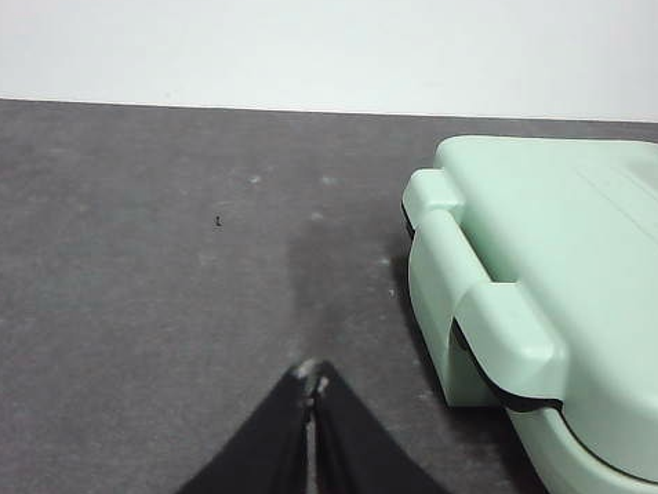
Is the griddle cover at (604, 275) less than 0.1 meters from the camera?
nope
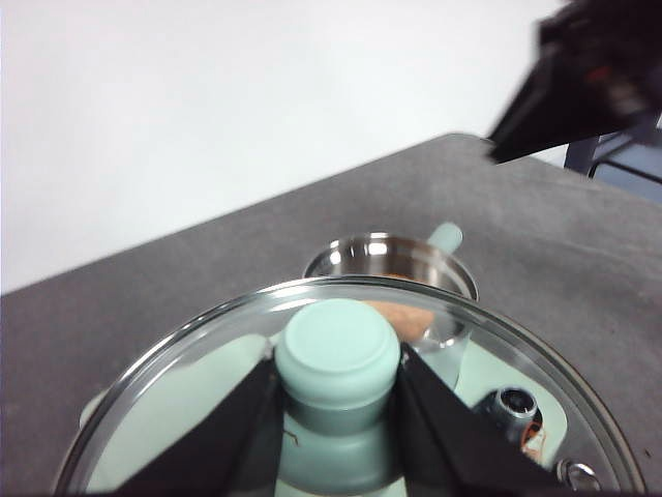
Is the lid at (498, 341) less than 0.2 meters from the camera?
yep
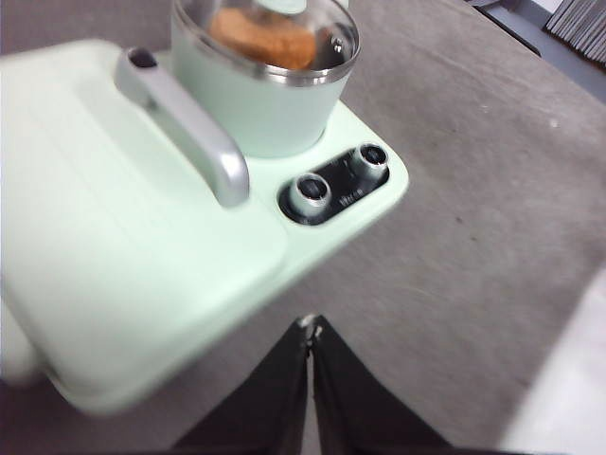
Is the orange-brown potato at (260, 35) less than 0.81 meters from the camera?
yep
